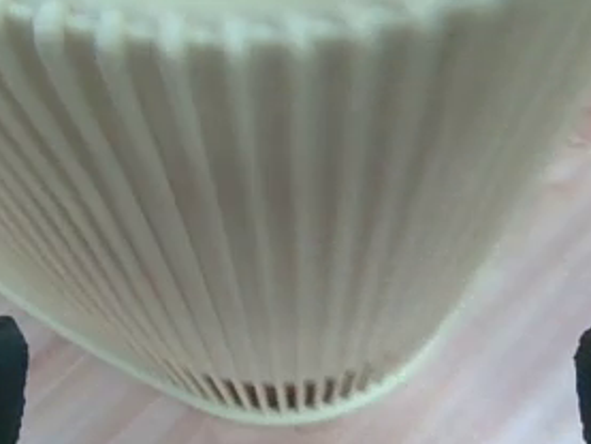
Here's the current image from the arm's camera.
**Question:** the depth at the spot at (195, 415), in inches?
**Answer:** 13.9 inches

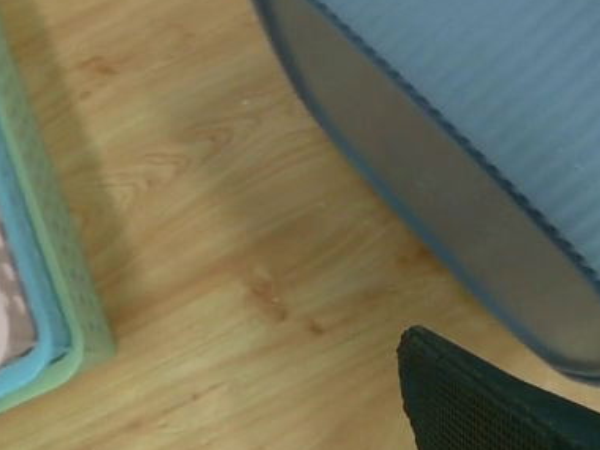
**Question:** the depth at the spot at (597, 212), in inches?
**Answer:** 7.4 inches

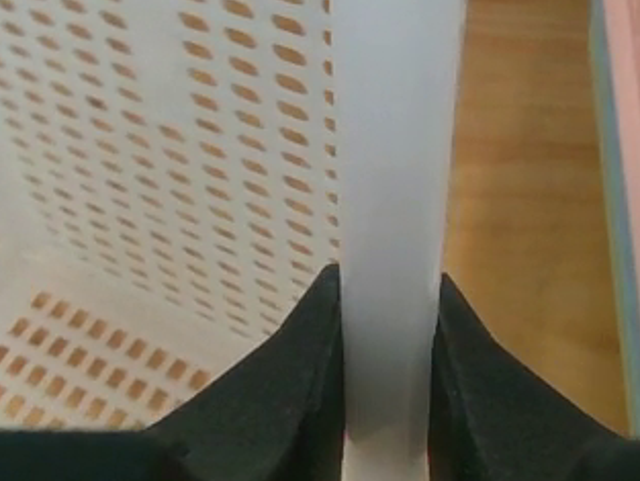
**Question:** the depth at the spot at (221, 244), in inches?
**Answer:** 11.4 inches

